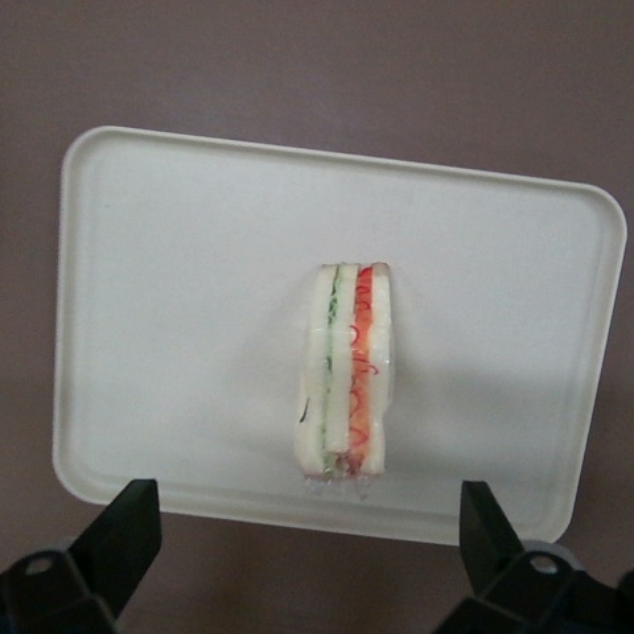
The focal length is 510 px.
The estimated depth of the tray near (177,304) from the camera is 350 millimetres.
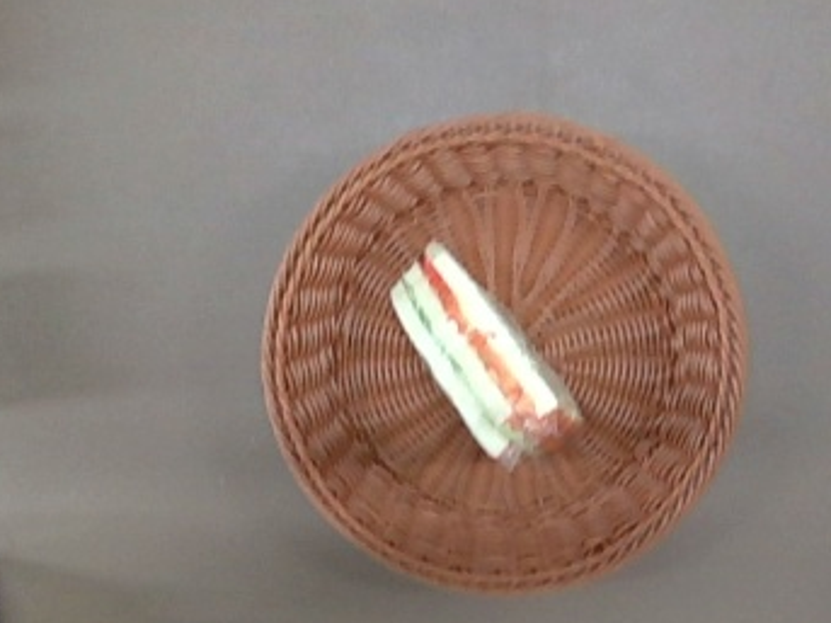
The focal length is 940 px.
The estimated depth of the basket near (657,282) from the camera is 595 millimetres.
